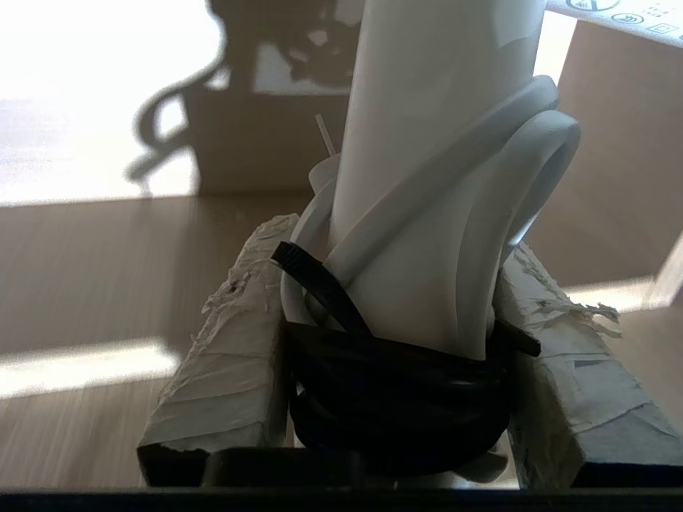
Prompt: distance from camera to the black strap seen at (x=390, y=384) (millimeters)? Roughly is fine.
Response: 85 millimetres

Prompt: Depth of the drawer floor seen at (x=34, y=270) from the viewer (millimeters)? Roughly is fine.
Response: 218 millimetres

Prompt: Pixel (x=382, y=209) — depth (millimeters)? Roughly is fine.
Response: 87 millimetres

Prompt: Range to pixel (x=304, y=148) (millimeters)? Roughly is fine.
Response: 258 millimetres

Prompt: Checking: how far is pixel (x=670, y=328) from my camera right now (millimeters)? Roughly is fine.
Response: 218 millimetres

Prompt: How far away from the viewer does pixel (x=634, y=188) sit (millimeters)? Roughly is fine.
Response: 224 millimetres

Prompt: Check whether the distance from the camera to pixel (x=323, y=351) is below 45 millimetres.
Response: No

Prompt: Pixel (x=457, y=339) and pixel (x=306, y=59): which of them is farther from the lens?
Response: Pixel (x=306, y=59)

